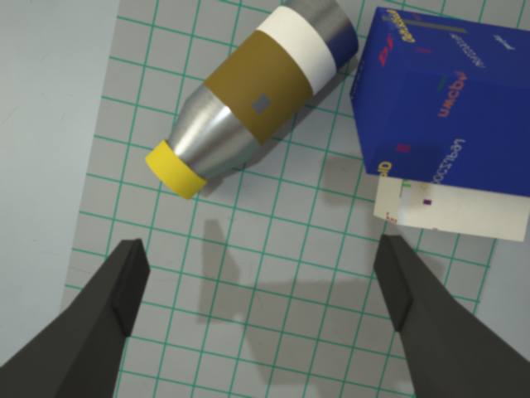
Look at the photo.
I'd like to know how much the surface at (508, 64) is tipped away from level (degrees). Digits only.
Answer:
51
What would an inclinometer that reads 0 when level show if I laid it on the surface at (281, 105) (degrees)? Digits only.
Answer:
45
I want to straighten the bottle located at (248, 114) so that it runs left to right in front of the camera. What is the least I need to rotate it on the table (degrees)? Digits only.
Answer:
44
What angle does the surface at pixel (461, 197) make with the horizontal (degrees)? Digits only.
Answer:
0
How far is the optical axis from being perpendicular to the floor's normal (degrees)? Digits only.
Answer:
85
